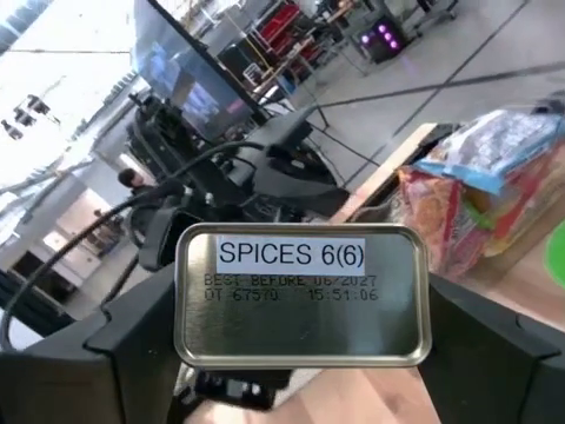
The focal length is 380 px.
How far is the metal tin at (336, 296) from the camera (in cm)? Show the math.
Real size ≈ 5.7 cm
Opposite edges: (177, 296), (427, 296)
Apparent size = 427 - 177 = 250 px
Depth = focal length * real size / apparent size = 380 * 5.7 / 250 = 8.7 cm
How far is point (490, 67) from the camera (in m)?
2.733
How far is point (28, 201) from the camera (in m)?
4.015
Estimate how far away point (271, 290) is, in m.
0.088
